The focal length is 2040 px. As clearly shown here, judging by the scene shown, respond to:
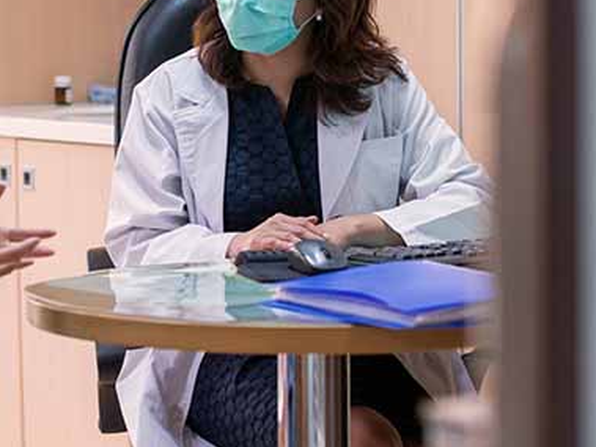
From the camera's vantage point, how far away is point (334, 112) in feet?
9.41

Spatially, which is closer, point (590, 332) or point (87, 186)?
point (590, 332)

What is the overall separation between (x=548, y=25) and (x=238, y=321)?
4.55ft

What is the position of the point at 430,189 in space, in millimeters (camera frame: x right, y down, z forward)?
(184, -47, 2871)

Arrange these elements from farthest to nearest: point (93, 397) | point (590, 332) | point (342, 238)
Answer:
1. point (93, 397)
2. point (342, 238)
3. point (590, 332)

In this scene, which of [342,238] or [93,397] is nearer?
[342,238]

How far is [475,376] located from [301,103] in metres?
0.48

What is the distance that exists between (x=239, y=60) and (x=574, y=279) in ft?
7.82

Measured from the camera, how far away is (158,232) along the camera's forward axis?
2.79 meters

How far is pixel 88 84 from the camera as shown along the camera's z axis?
15.3ft

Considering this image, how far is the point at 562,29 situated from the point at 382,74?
7.81 ft

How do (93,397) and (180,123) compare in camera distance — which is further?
(93,397)

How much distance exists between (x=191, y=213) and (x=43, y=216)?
1213mm

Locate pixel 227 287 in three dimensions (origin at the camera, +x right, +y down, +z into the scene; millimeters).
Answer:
(-76, 68, 2190)

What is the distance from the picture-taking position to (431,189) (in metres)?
2.87

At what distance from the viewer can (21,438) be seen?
4.08 meters

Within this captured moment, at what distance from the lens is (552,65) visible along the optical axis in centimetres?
53

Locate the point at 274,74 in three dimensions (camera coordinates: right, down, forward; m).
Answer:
(-0.03, -0.21, 2.89)

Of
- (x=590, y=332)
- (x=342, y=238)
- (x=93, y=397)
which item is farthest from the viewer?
(x=93, y=397)

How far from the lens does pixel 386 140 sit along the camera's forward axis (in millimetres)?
2884

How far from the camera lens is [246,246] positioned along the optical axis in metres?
2.44

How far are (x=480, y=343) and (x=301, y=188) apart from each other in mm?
842

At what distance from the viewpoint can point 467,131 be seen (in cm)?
374
